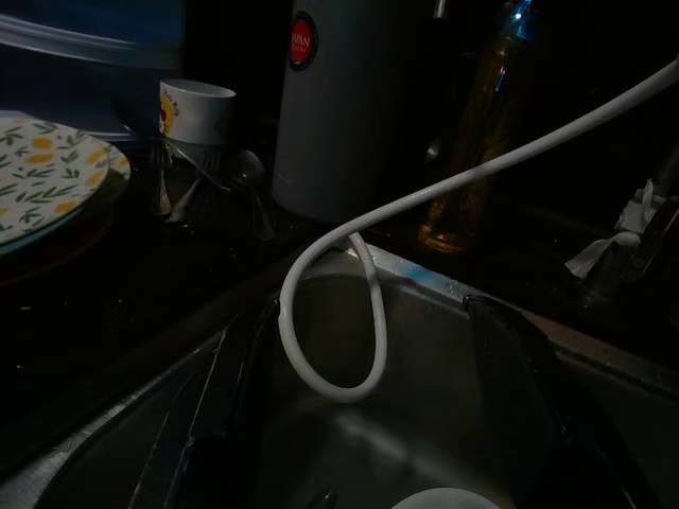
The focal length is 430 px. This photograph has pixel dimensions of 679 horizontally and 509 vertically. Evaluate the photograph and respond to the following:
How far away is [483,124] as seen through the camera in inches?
14.96

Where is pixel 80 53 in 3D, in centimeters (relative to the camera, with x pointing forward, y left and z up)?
(42.2, 25.6, 19.0)

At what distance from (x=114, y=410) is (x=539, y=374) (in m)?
0.224

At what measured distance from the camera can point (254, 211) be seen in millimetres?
412

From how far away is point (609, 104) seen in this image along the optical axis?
0.277 m

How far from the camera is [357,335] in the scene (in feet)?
1.361

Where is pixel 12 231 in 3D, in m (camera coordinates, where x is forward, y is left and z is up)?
(0.221, 0.170, 0.007)

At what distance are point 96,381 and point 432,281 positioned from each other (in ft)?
0.983

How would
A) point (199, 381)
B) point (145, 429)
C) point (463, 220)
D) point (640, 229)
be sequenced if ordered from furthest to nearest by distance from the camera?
1. point (463, 220)
2. point (640, 229)
3. point (145, 429)
4. point (199, 381)

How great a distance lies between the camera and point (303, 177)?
418mm

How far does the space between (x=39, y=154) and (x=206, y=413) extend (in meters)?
0.321

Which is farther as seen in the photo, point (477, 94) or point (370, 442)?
point (370, 442)

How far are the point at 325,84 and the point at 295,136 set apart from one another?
58 mm

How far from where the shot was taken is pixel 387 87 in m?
0.378

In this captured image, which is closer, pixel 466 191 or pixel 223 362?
pixel 223 362

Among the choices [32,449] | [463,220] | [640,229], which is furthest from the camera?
[463,220]

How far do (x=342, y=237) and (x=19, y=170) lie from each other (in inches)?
9.24

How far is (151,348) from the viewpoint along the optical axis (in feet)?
0.824

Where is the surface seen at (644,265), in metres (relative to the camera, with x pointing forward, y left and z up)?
(0.333, -0.239, -0.015)

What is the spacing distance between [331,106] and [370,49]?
58 millimetres

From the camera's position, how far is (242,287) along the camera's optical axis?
1.065ft

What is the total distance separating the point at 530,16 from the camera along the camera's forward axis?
34.7 centimetres

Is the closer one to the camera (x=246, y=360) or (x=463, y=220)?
(x=246, y=360)
